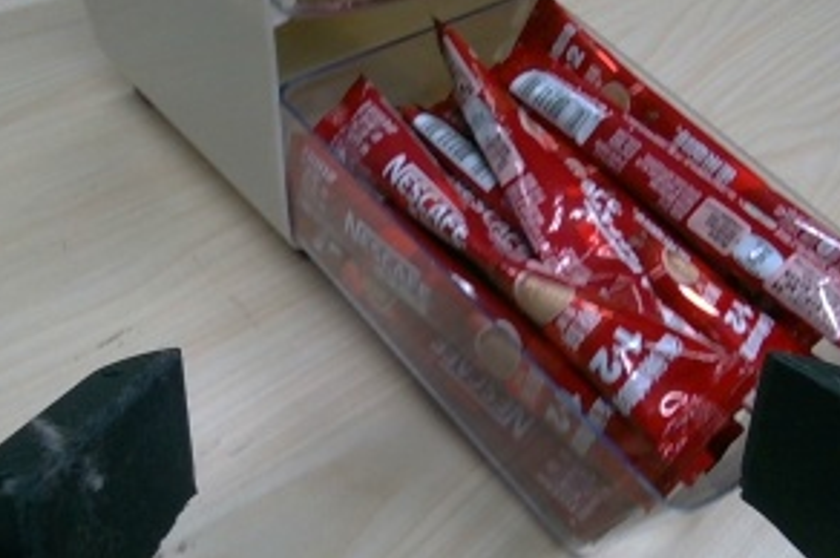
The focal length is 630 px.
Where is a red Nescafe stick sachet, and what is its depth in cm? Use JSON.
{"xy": [778, 268], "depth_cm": 18.5}
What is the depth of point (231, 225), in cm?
26.1
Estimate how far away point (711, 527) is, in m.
0.203
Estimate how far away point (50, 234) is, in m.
0.249
